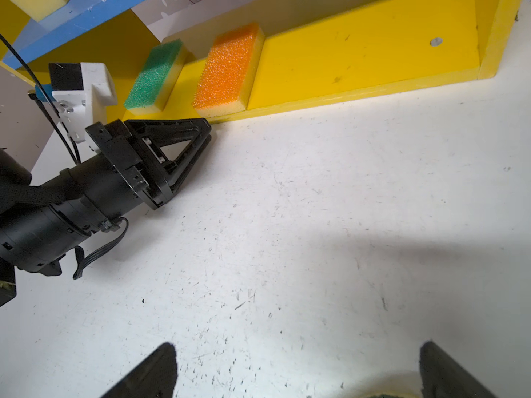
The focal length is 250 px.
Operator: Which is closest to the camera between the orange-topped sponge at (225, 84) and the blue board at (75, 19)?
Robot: the blue board
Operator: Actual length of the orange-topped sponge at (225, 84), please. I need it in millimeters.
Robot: approx. 117 mm
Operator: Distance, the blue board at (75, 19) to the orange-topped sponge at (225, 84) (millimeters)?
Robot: approx. 134 mm
